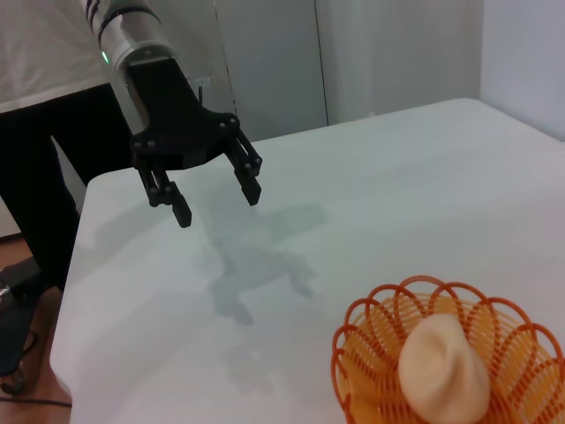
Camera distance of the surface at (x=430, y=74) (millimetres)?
about 1277 millimetres
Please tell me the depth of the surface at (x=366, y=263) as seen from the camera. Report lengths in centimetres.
about 51.8 centimetres
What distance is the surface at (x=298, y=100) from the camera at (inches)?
about 88.0 inches
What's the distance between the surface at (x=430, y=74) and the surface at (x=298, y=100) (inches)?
about 39.8 inches
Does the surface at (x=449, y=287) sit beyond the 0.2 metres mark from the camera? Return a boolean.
true
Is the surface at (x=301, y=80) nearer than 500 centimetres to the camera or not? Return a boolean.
true
